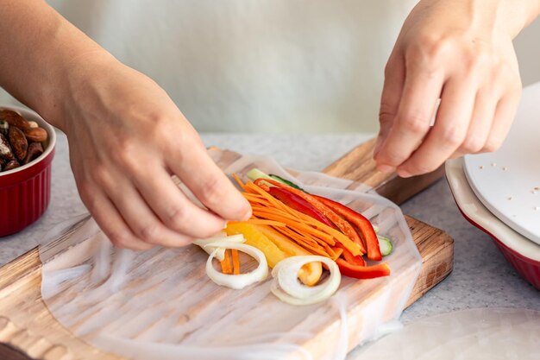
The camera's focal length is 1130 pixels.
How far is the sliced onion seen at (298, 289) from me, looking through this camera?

68.2 cm

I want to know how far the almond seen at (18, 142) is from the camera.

74.8 cm

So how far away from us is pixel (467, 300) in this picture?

72.5 cm

